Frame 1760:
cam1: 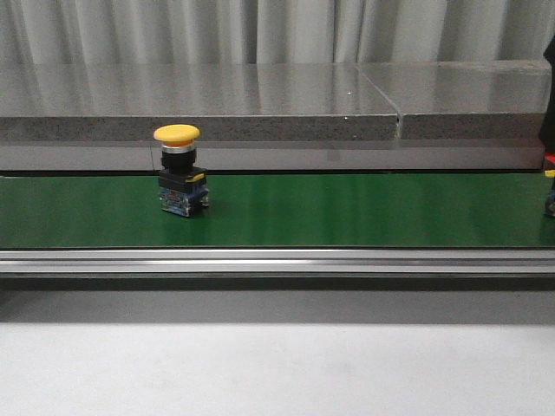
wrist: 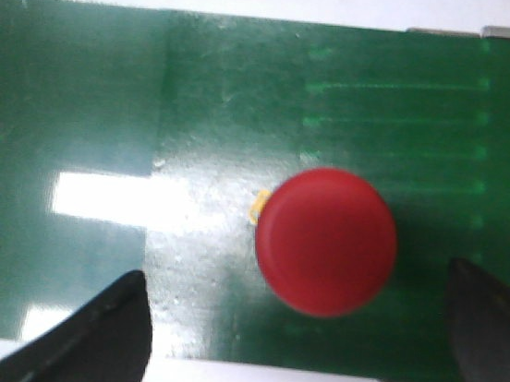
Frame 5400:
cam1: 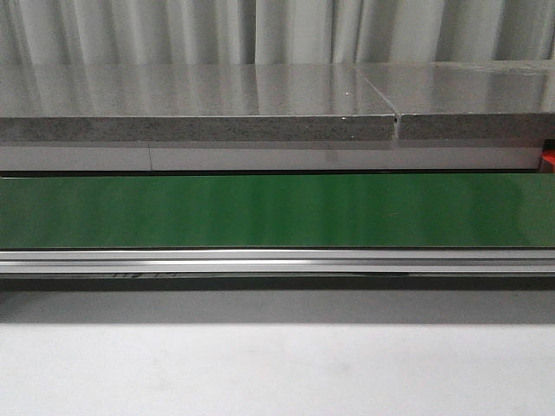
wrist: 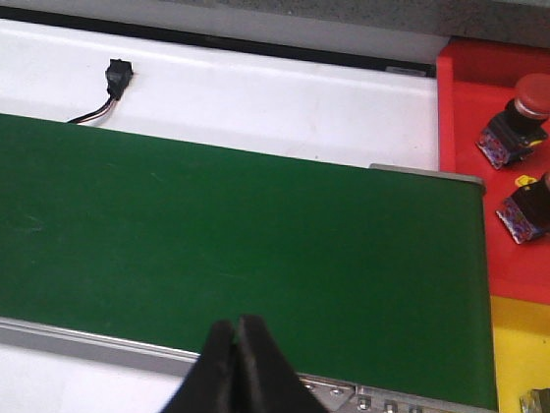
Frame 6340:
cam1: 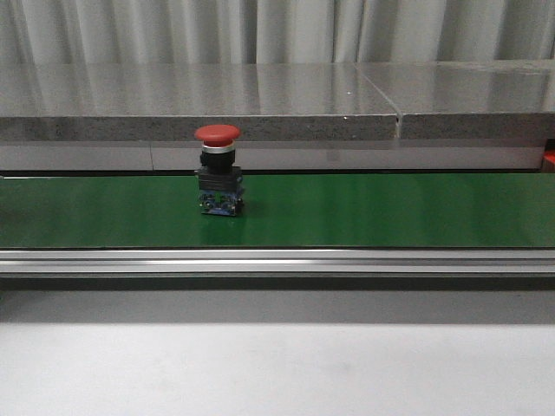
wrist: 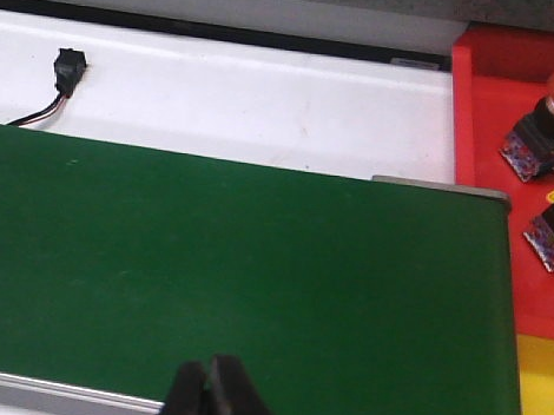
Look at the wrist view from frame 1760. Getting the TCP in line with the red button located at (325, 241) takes 0.007 m right and 0.005 m up.
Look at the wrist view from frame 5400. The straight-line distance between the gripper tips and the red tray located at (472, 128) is 0.406 m.
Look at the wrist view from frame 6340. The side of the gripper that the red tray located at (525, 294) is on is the right.
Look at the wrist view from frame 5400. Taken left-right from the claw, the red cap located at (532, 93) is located 0.216 m right.
